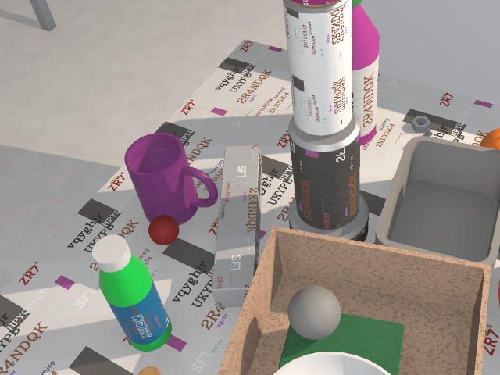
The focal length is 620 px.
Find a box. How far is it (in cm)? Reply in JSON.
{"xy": [237, 226], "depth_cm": 65.5}
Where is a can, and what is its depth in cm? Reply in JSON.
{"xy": [326, 175], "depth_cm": 57.0}
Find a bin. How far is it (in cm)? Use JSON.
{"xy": [444, 201], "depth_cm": 68.2}
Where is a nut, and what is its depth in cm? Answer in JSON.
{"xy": [420, 127], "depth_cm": 75.6}
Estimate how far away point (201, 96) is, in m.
0.863
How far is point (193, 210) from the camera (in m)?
0.714
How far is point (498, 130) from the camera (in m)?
0.678
